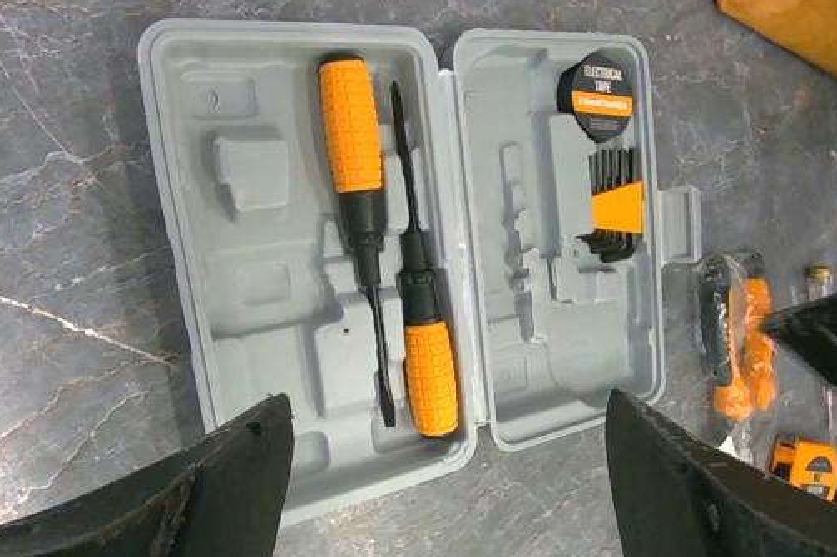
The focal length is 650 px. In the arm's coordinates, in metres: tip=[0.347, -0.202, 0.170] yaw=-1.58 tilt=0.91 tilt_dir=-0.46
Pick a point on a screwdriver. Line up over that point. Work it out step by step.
Screwdriver: pixel (348, 102)
Where the gripper would land: (281, 353)
Error right in the picture ≈ 0.027 m
Error up in the picture ≈ 0.103 m
Picture right, in the arm's axes = (cos(yaw), sin(yaw)) = (cos(-1.58), sin(-1.58)) = (-0.009, -1.000)
Picture up, in the arm's axes = (-sin(yaw), cos(yaw)) = (1.000, -0.009)
Move = error right × picture right + error up × picture up = 0.027 × (-0.009, -1.000) + 0.103 × (1.000, -0.009) = (0.103, -0.028) m
Target = tip + move = (0.347, -0.202) + (0.103, -0.028) = (0.450, -0.230) m
Length of the move = √(0.103² + (-0.028)²) = 0.107 m
Lined up before the move (within 0.02 m)? 0.107 ≥ 0.02, so no
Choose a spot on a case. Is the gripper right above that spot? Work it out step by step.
Case: pixel (554, 326)
Where the gripper would land: (281, 353)
Error right in the picture ≈ 0.149 m
Error up in the picture ≈ 0.005 m
Picture right, in the arm's axes = (cos(yaw), sin(yaw)) = (cos(-1.58), sin(-1.58)) = (-0.009, -1.000)
Picture up, in the arm's axes = (-sin(yaw), cos(yaw)) = (1.000, -0.009)
Move = error right × picture right + error up × picture up = 0.149 × (-0.009, -1.000) + 0.005 × (1.000, -0.009) = (0.004, -0.149) m
Target = tip + move = (0.347, -0.202) + (0.004, -0.149) = (0.351, -0.351) m
Length of the move = √(0.004² + (-0.149)²) = 0.149 m
Lined up (within 0.02 m)? 0.149 ≥ 0.02, so no
